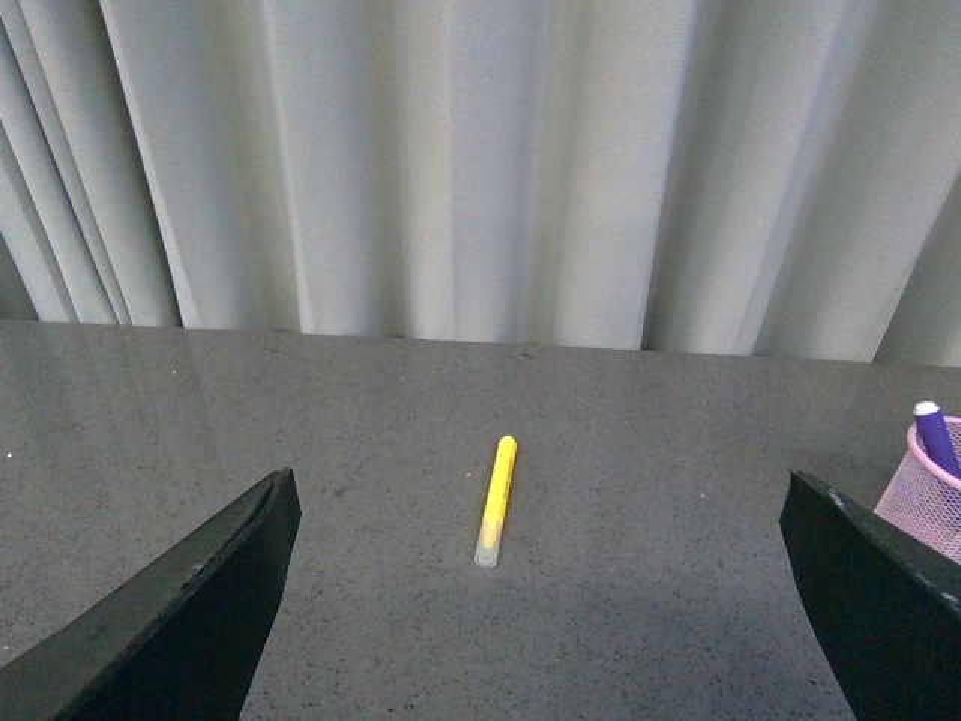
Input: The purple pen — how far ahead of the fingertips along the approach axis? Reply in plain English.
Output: 24.9 cm more.
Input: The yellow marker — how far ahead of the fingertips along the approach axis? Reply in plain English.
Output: 26.1 cm more.
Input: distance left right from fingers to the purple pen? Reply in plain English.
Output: 29.8 cm to the right, roughly.
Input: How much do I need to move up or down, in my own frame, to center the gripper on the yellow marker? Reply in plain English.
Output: About 24.5 cm down.
